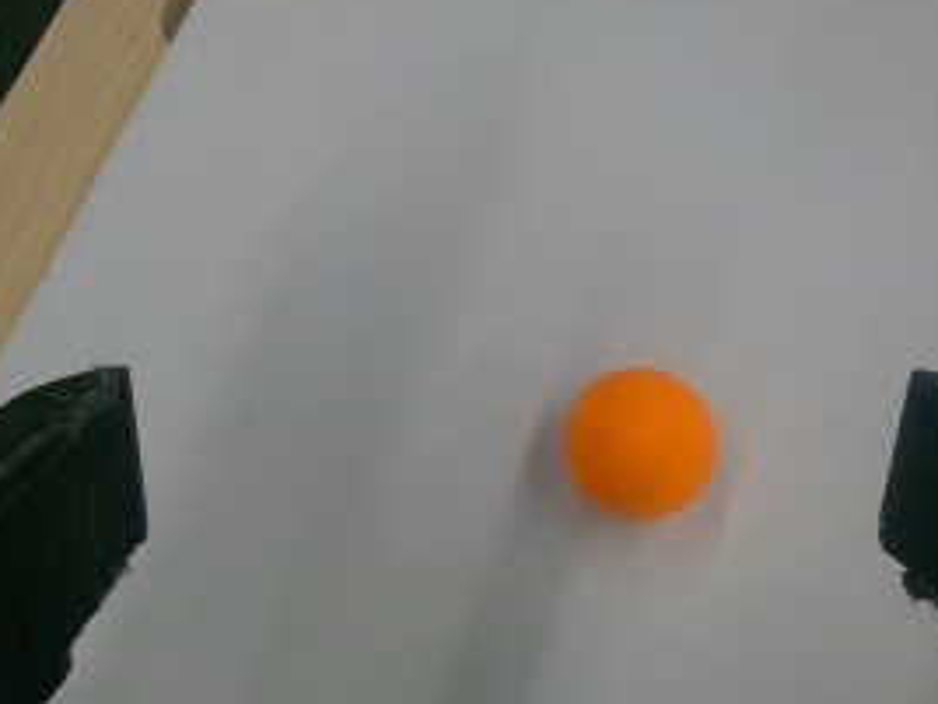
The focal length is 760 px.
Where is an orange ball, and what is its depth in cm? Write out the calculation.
Location: (638, 429)
Opposite edges: (565, 443), (715, 443)
Size in the image = 715 − 565 = 150 px
Actual size ≈ 3.9 cm
Depth = focal length × actual size / size in the image = 760 × 3.9 / 150 = 19.8 cm
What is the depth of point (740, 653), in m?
0.205
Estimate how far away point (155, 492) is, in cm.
26.2
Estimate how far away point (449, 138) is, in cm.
28.2
